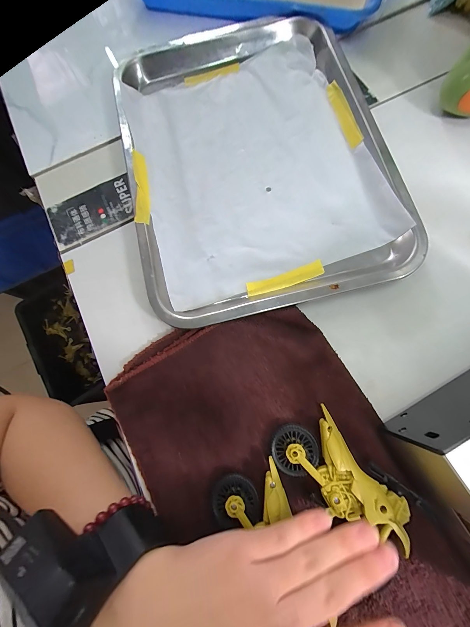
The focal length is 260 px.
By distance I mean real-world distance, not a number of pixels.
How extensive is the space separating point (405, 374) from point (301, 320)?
4.13 inches

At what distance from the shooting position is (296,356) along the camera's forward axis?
23.1 centimetres

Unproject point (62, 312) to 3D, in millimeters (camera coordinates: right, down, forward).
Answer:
(-563, -3, 842)

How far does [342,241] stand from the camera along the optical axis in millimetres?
260

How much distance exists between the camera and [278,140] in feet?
0.96

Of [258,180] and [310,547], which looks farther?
[258,180]

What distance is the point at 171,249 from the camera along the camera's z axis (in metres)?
0.26

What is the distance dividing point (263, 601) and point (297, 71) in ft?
1.59

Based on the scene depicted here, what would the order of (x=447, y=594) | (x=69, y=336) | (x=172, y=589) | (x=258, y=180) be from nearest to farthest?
1. (x=172, y=589)
2. (x=447, y=594)
3. (x=258, y=180)
4. (x=69, y=336)

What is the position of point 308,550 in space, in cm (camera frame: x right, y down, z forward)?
(4.5, 14.6, 16.0)

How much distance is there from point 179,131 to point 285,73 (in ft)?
0.50

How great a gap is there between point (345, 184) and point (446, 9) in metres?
0.29

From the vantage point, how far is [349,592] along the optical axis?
149mm

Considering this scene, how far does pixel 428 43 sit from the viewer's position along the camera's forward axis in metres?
0.32

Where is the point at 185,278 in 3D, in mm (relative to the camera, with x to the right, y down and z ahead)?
(-48, -34, 255)

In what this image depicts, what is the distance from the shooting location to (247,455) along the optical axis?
216 millimetres

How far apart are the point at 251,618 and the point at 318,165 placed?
1.206ft

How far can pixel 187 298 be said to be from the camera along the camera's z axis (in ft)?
0.82

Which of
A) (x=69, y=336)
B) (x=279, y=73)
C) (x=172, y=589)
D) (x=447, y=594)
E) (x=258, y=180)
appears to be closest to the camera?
(x=172, y=589)

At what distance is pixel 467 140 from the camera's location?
0.922 ft

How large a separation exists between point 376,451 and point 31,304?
1.03 meters

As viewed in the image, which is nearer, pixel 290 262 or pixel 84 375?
pixel 290 262

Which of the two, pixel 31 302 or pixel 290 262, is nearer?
pixel 290 262
